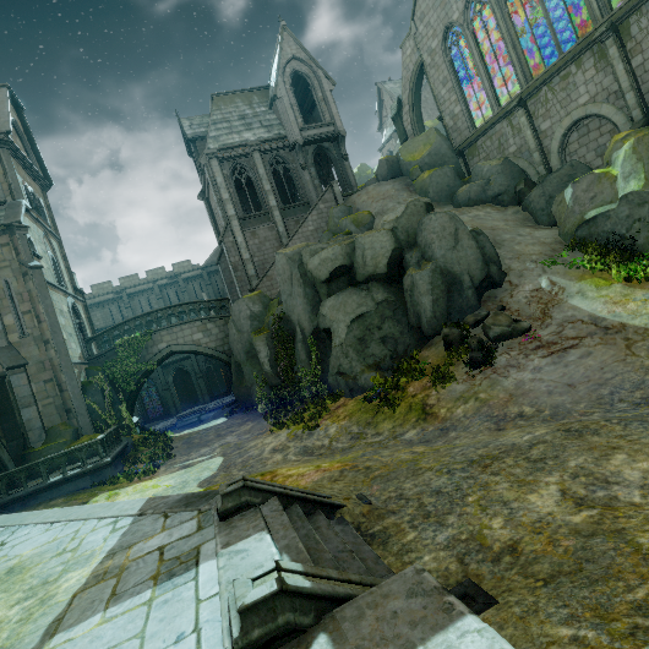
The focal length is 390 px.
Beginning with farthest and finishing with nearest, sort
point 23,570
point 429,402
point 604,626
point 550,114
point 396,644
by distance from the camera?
point 550,114 → point 429,402 → point 23,570 → point 604,626 → point 396,644

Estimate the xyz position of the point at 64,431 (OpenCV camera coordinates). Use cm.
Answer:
(-1244, 511, 1803)

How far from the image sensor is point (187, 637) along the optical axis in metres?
3.63

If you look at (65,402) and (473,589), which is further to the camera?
(65,402)

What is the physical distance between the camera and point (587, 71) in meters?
18.9

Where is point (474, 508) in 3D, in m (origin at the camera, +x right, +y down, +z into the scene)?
(2.16, 2.67, 5.86)

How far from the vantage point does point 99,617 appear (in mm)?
4413

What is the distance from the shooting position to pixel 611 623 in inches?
123

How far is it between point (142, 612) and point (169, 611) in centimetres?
40

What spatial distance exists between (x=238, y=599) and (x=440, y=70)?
31.7m

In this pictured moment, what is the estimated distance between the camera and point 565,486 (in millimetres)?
5722

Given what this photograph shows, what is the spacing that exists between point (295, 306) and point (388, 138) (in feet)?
170

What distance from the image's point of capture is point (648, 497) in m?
5.05

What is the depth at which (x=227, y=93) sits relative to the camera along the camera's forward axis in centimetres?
3245

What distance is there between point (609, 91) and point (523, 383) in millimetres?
15875

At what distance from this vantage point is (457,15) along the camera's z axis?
79.7ft

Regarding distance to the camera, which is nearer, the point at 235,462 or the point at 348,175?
the point at 235,462

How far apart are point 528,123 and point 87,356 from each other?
93.1 feet

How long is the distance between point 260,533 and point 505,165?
958 inches

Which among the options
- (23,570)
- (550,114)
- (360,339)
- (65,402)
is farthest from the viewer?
(550,114)

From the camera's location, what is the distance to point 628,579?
3.56 metres

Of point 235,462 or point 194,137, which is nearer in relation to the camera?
point 235,462

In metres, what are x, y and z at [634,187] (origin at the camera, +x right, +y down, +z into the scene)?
(10.62, -4.70, 14.07)
